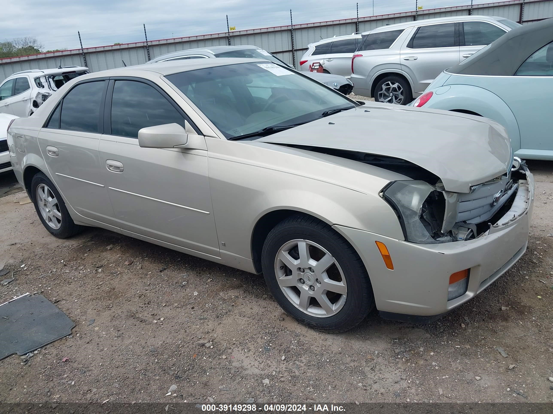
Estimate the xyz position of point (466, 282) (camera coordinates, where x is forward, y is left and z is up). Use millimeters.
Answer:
(2473, -1018, -409)

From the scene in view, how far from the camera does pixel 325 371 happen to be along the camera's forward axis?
2.56m

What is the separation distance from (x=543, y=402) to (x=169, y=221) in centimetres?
252

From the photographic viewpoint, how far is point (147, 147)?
302cm

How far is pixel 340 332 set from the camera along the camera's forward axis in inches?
111

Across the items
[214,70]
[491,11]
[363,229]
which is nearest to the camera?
[363,229]

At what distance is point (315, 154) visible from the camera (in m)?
2.76

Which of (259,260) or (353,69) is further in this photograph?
(353,69)

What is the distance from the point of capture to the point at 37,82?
1129cm

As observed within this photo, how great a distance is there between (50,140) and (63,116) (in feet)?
0.84

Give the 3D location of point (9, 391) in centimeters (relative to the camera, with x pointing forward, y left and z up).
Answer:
(269, 156, -108)

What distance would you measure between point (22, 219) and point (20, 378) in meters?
3.53

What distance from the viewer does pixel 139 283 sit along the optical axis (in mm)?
3775

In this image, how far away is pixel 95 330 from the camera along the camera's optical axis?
3209 mm

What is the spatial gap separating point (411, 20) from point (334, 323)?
17968mm

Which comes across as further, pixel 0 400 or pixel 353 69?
pixel 353 69

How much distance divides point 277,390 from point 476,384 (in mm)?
1021

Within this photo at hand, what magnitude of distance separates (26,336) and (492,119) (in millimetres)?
4733

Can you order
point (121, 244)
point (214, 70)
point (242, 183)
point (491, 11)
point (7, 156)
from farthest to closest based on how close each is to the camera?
point (491, 11) → point (7, 156) → point (121, 244) → point (214, 70) → point (242, 183)

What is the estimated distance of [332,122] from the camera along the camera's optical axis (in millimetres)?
3223

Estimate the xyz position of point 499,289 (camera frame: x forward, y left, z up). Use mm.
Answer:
(3125, -1516, -559)

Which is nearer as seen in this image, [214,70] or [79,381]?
[79,381]

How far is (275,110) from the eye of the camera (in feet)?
11.3
